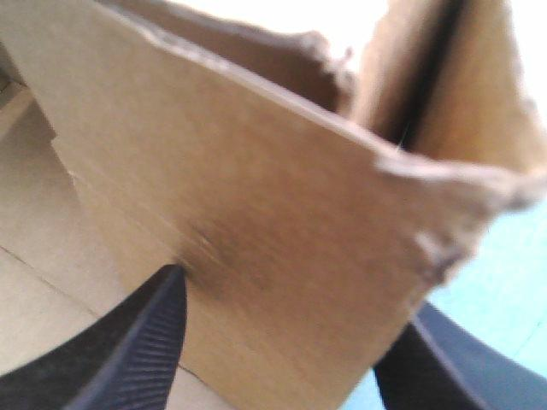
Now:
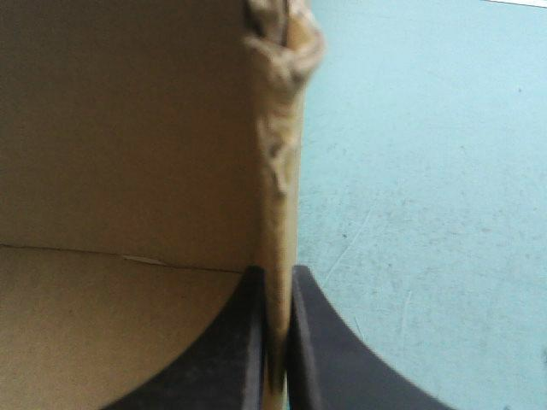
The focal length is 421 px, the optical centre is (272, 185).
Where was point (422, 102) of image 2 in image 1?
out of view
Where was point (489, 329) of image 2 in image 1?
out of view
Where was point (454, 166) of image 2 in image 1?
out of view
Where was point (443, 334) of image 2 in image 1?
out of view
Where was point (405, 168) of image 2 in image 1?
out of view
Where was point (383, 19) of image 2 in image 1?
out of view
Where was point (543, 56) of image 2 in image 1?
out of view
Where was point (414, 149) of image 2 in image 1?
out of view
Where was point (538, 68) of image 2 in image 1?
out of view
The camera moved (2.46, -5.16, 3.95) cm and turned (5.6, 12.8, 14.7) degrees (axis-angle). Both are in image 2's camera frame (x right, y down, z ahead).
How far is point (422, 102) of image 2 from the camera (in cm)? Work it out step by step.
Match in image 1: out of view, so can't triangulate
Depth by eye ~ 33.8 cm
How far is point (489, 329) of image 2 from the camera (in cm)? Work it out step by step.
Match in image 1: out of view, so can't triangulate
Depth by eye ~ 22.7 cm
